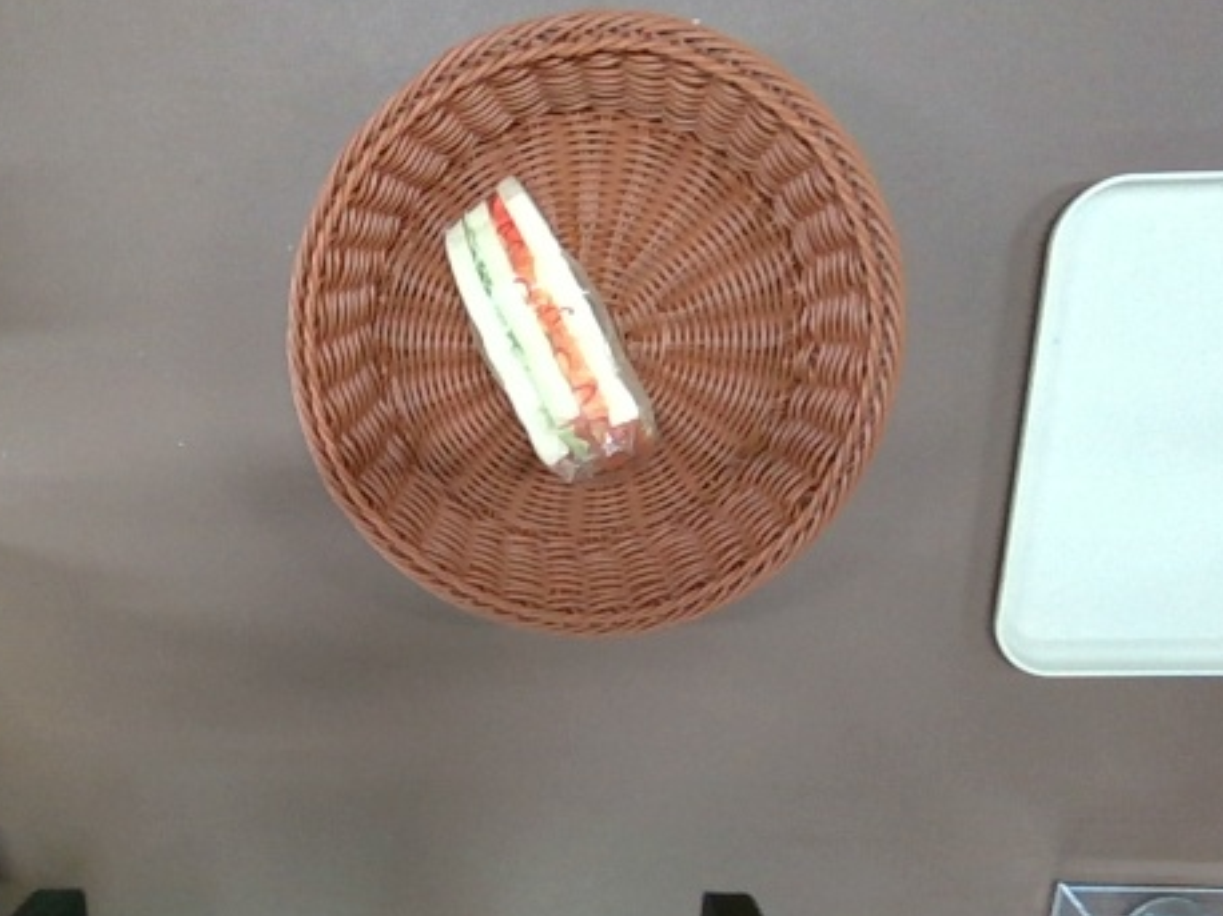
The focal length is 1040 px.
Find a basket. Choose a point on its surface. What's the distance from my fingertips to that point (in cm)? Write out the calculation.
Where the fingertips would meet: at (403, 906), depth: about 16.3 cm
Basket: at (754, 441), depth: about 54.5 cm
Ahead = object depth - fingertip depth = 54.5 - 16.3 = 38.2 cm
Right of the fingertips: about 15.6 cm
Down from the fingertips: about -12.2 cm
Straight-line distance = sqrt(ahead^2 + right^2 + down^2) = sqrt(38.2^2 + 15.6^2 + (-12.2)^2) = 43.0 cm
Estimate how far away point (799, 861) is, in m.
0.64
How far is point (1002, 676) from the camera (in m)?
0.59
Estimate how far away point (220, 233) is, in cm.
54.2
